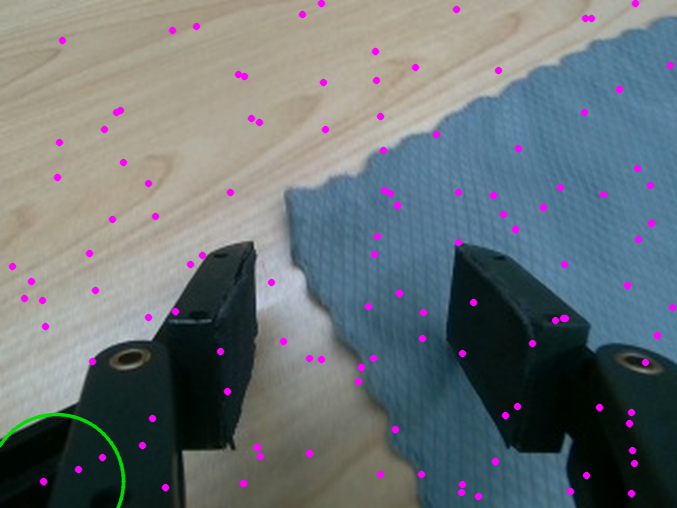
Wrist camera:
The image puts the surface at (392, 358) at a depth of 11.1 cm.
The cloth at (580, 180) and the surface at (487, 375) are 8.3 cm apart.
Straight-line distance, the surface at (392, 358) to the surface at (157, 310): 5.9 cm.
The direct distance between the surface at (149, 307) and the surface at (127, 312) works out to 0.5 cm.
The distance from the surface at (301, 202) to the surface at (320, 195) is 0.6 cm.
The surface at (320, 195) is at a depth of 13.0 cm.
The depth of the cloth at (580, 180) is 13.8 cm.
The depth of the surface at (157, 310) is 11.3 cm.
